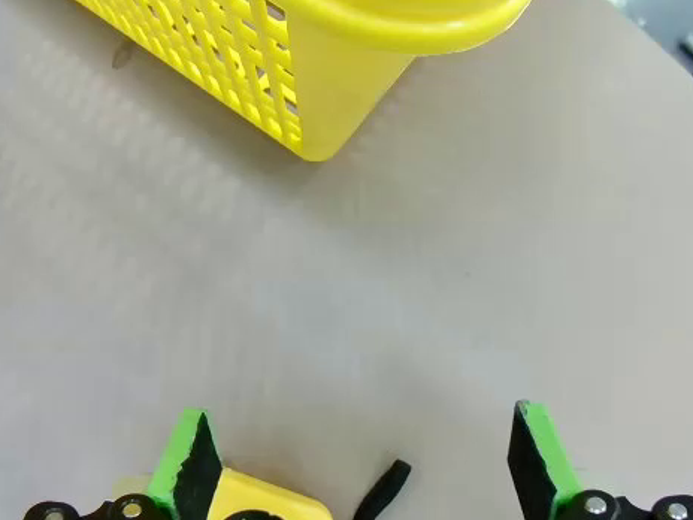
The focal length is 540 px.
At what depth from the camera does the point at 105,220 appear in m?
0.249

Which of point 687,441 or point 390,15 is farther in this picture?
point 687,441

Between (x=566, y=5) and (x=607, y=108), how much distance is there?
7.5 cm

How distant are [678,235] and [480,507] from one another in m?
0.197

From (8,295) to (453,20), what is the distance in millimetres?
251

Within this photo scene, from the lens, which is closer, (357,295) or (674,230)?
(357,295)

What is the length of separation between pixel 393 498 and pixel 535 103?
223 millimetres

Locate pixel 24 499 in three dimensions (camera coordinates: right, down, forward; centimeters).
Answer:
(-16.2, 12.0, 22.0)

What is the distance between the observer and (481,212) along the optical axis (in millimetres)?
271

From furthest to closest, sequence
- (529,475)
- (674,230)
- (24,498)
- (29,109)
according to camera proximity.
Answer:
(674,230), (29,109), (24,498), (529,475)

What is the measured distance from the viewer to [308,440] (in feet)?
0.795

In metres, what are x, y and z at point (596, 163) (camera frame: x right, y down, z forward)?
(0.143, -0.055, 0.285)

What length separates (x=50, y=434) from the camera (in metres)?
0.228

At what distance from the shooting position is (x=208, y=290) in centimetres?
24.9

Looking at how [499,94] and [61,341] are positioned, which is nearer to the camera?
[61,341]

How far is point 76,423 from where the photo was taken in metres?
0.231

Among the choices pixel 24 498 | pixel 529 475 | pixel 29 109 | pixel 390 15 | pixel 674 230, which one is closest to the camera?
pixel 390 15

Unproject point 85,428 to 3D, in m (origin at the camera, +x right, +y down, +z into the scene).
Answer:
(-0.125, 0.080, 0.231)

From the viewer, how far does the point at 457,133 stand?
27.7 centimetres

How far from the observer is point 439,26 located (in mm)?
79

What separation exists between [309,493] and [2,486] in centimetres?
15.8

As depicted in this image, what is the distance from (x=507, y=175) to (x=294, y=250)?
118mm

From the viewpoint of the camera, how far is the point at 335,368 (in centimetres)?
25.0
